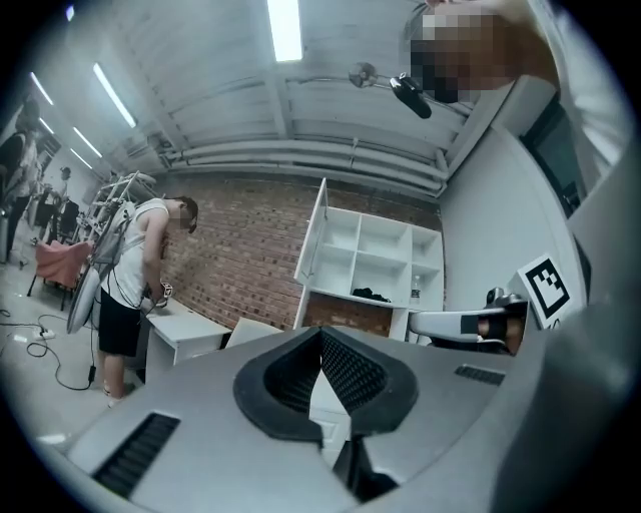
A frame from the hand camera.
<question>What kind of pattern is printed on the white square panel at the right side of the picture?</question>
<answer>A black and white blocky marker</answer>
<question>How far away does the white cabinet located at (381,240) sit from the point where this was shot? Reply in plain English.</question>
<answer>It's about 1.33 m away.</answer>
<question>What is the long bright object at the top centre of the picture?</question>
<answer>It is a ceiling light that is switched on.</answer>
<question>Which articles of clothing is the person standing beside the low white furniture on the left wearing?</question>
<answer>White sleeveless top, black shorts</answer>
